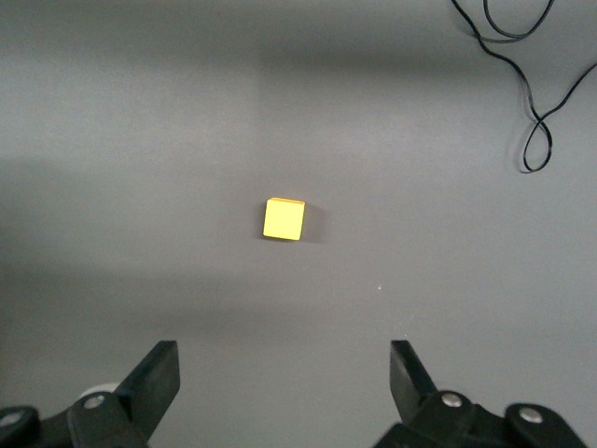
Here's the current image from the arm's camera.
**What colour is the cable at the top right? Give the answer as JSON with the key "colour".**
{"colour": "black"}

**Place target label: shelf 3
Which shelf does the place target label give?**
Shelf 3

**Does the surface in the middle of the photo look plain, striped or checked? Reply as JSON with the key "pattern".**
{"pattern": "plain"}

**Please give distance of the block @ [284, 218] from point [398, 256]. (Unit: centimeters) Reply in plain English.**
18.7cm or so.

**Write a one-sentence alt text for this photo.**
A small yellow block sits on a plain grey surface between a looping cable and two dark gripper fingers.

